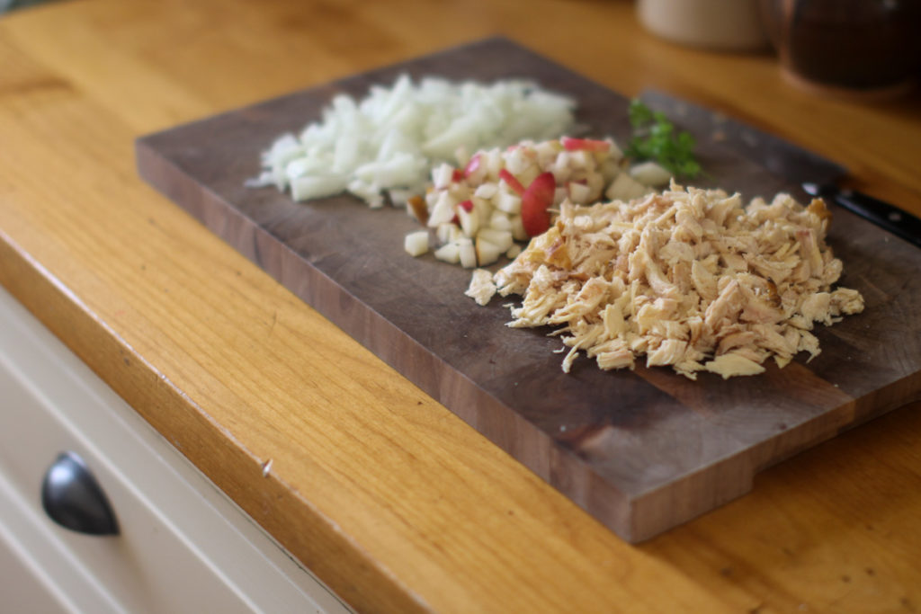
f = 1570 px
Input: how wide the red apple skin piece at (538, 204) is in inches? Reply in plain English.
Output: 0.6 in wide.
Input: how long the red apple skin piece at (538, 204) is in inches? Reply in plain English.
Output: I'd put the red apple skin piece at (538, 204) at 1.4 in.
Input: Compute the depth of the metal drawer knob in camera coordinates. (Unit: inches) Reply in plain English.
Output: Roughly 32.9 in.
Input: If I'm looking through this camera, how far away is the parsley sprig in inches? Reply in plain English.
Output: 35.4 in.
